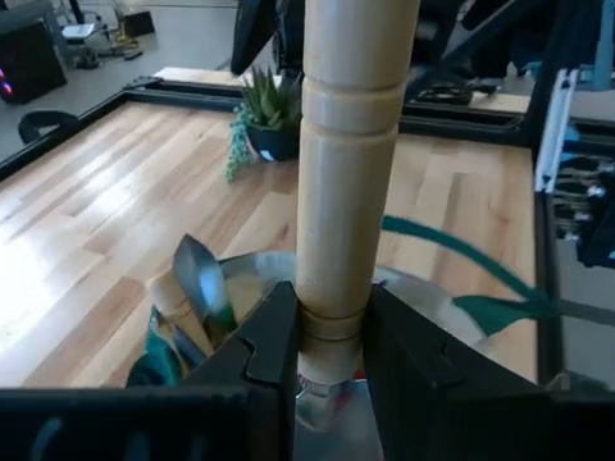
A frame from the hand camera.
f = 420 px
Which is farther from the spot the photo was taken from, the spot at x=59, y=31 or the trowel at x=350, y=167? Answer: The spot at x=59, y=31, I'd say.
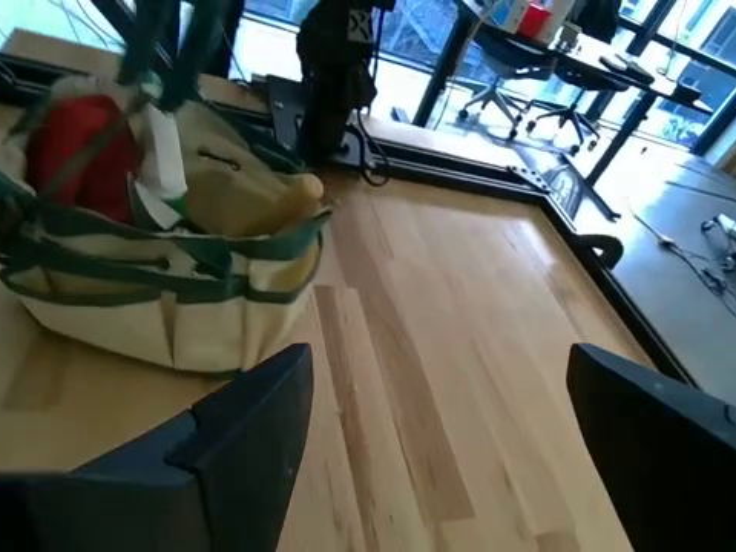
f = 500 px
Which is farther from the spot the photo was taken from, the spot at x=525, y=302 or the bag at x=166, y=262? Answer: The spot at x=525, y=302, I'd say.
